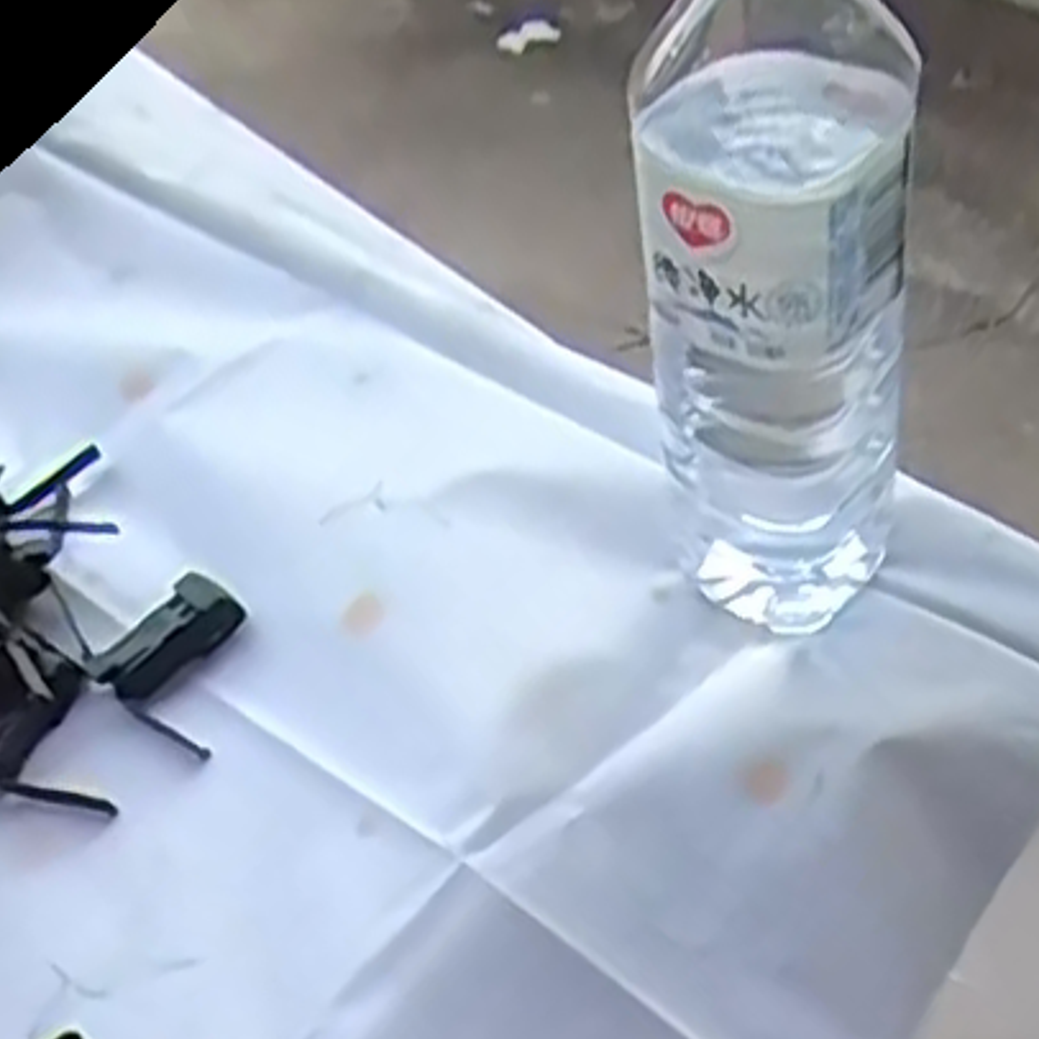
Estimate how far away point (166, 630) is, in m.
0.449
